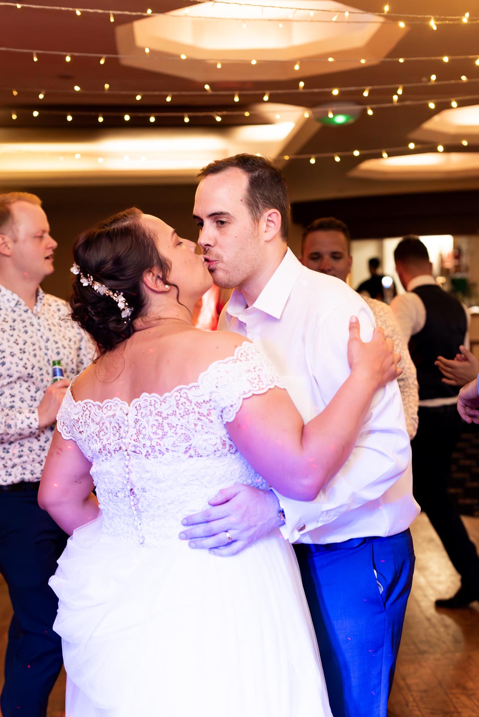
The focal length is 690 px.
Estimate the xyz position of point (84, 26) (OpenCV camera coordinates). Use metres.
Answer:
(-0.84, -1.79, 3.71)

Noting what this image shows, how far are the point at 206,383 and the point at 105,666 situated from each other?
0.57 m

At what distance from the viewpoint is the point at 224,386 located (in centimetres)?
121

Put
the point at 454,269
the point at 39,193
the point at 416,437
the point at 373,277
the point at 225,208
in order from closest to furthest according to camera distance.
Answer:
the point at 225,208 → the point at 416,437 → the point at 39,193 → the point at 373,277 → the point at 454,269

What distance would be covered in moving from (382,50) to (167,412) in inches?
151

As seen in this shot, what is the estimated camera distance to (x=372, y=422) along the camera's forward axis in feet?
4.74

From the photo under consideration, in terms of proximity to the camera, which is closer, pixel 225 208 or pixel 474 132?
pixel 225 208

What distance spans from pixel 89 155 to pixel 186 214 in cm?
96

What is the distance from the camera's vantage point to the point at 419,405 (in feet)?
11.2

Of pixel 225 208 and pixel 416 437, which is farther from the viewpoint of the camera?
pixel 416 437

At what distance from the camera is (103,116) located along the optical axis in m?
5.58

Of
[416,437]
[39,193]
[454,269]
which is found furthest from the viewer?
[454,269]

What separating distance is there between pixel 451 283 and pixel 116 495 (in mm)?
8448

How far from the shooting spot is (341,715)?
1490mm

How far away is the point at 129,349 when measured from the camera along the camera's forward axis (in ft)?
4.42

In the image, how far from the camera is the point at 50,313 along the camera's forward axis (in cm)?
256

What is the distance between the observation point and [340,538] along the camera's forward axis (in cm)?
149

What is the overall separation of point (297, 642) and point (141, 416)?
0.52 m

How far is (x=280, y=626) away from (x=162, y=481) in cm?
35

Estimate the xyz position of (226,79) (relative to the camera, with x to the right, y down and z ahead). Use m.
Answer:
(-0.09, -1.90, 4.71)

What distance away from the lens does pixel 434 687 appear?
2.74 metres

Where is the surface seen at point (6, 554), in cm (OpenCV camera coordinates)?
(-77, 65, 229)
